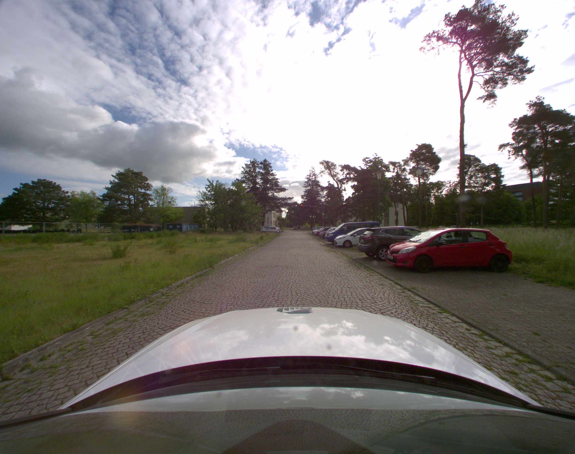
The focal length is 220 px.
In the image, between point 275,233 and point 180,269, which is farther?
point 275,233

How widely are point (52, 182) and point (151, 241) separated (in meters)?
80.7

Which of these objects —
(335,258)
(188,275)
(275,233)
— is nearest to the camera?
(188,275)

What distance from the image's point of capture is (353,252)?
1394cm

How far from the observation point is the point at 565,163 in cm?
3486

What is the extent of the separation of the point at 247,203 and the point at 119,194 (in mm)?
54473

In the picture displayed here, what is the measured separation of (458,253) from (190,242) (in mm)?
17994

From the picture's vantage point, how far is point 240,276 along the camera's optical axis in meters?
6.82

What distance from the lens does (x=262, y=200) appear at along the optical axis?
5963 centimetres

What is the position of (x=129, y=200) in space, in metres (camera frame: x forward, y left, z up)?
(63.14, 47.57, 7.44)

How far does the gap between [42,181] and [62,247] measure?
83587mm

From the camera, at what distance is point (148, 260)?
9.90 meters

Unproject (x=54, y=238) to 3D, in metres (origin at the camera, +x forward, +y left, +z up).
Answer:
(18.25, 20.10, -1.05)

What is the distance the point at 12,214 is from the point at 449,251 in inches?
3934

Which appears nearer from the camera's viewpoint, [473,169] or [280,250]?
[280,250]

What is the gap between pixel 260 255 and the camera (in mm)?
12123

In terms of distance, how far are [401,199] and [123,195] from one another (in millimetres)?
84187

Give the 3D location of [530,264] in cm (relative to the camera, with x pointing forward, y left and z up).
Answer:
(677, -753, -120)

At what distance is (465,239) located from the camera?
8.66m

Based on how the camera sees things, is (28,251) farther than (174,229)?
No

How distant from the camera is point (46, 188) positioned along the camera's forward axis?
224ft

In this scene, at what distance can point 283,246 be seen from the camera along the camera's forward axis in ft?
57.0

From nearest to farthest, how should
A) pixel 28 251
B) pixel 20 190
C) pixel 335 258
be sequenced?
1. pixel 335 258
2. pixel 28 251
3. pixel 20 190
